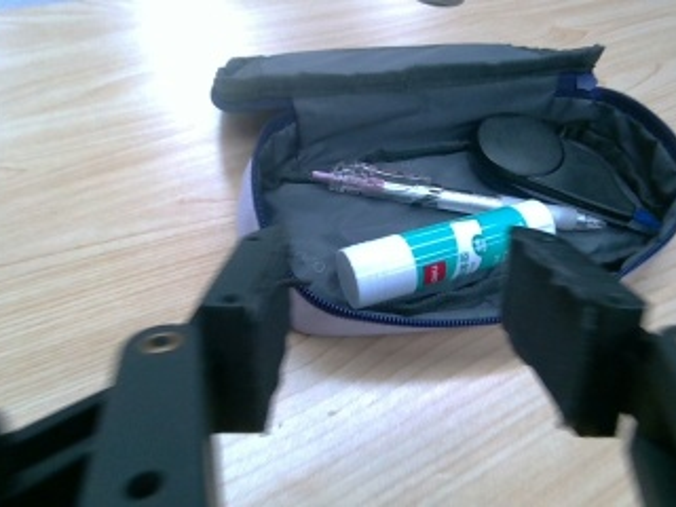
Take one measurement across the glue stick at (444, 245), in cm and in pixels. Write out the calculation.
Physical size ≈ 2.3 cm
Edges: (438, 224), (454, 277)
Size in the image = √((454 − 438)² + (277 − 224)²) = 55 px
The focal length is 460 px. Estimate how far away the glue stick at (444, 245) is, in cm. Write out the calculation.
Depth = focal length × physical size ÷ size in the image = 460 × 2.3 ÷ 55 = 19.2 cm
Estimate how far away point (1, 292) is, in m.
0.194
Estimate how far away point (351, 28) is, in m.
0.358
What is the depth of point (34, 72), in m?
0.292
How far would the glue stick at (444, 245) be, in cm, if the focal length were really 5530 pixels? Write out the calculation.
Depth = focal length × physical size ÷ size in the image = 5530 × 2.3 ÷ 55 = 231.3 cm
